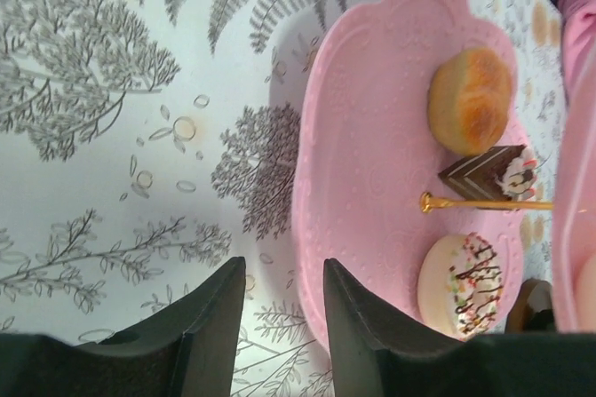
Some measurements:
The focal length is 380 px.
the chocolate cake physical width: 3.2 centimeters
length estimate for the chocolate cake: 6.5 centimeters
